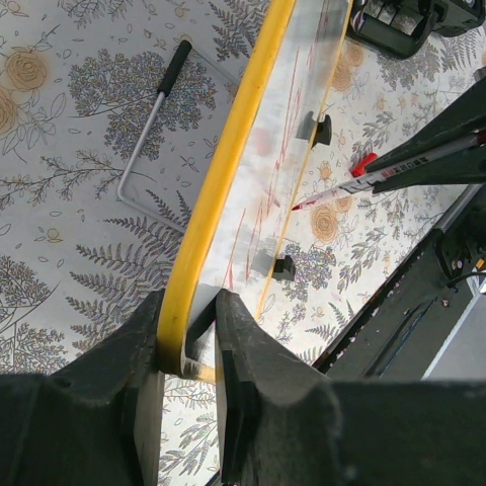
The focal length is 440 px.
which one closer to gripper, the marker @ x=478, y=139 or the black handle @ x=182, y=51?
=> The marker.
